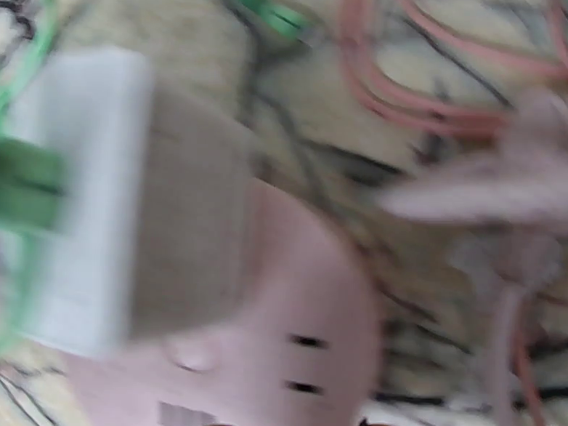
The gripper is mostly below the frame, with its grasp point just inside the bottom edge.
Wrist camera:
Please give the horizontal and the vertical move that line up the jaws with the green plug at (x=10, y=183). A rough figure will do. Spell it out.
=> left five centimetres, up five centimetres
